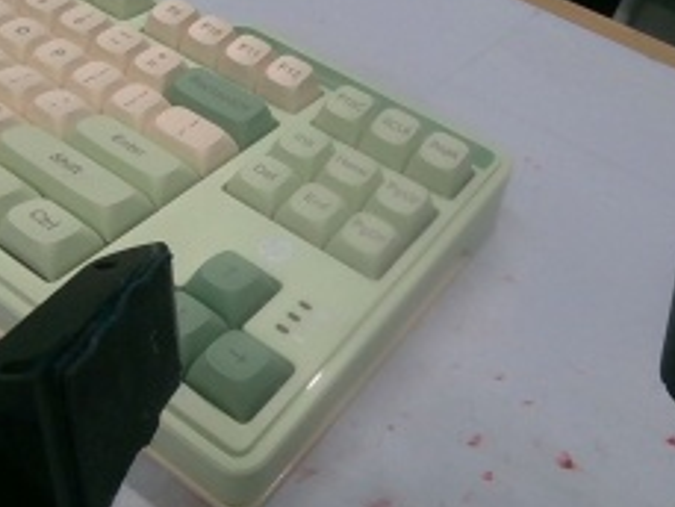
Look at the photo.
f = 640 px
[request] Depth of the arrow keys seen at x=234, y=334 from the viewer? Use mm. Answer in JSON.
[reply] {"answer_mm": 159}
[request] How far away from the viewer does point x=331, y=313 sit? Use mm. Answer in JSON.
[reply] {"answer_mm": 173}
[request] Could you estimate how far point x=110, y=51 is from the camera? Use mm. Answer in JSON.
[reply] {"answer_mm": 231}
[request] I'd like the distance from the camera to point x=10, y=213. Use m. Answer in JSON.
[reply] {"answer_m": 0.174}
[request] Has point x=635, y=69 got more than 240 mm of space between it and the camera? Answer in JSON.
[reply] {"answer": true}
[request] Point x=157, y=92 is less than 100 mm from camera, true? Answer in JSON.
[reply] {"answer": false}
